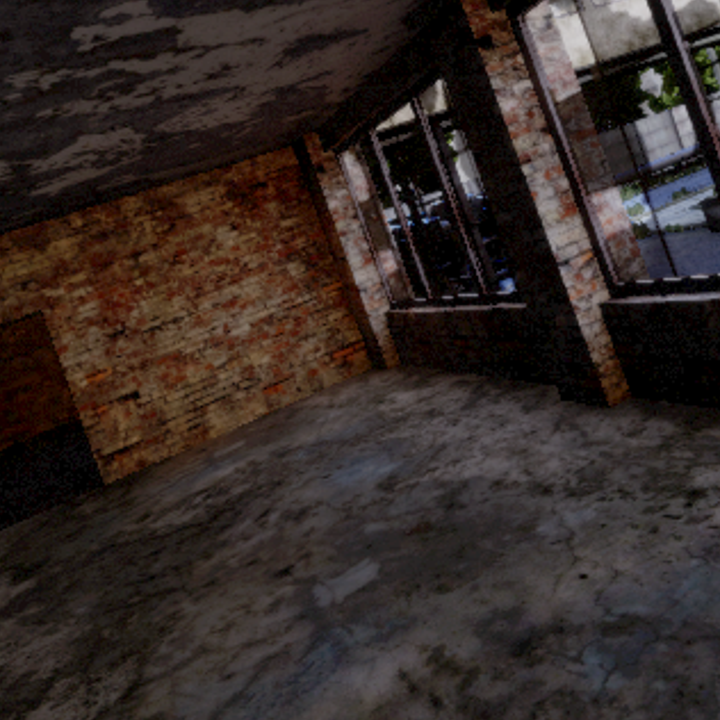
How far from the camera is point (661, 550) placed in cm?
335

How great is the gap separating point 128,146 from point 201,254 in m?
2.96

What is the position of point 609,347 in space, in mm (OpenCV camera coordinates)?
(1768, -121, 5200)

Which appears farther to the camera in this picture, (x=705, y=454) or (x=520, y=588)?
(x=705, y=454)

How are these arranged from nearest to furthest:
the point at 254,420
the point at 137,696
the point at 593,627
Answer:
the point at 593,627
the point at 137,696
the point at 254,420

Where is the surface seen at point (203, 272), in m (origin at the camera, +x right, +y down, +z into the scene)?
(-1.99, -1.17, 9.29)

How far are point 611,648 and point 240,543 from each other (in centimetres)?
310

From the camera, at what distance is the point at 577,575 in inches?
135

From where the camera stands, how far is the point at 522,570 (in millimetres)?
3639

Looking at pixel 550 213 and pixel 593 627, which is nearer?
pixel 593 627

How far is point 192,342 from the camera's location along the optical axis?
9.31 m

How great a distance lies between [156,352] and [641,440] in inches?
249

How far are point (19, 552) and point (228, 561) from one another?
3.38m

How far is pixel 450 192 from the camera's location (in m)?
6.77

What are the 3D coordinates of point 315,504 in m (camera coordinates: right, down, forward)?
(-0.32, 1.00, 5.62)

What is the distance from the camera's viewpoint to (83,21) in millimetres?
3393

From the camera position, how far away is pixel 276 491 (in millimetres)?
6301

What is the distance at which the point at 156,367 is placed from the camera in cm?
919

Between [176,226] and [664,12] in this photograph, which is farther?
[176,226]

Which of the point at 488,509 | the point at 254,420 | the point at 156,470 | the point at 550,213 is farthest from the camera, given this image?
the point at 254,420

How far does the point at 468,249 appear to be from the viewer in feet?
22.5

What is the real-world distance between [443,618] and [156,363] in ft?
21.2

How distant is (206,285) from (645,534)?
22.6 ft
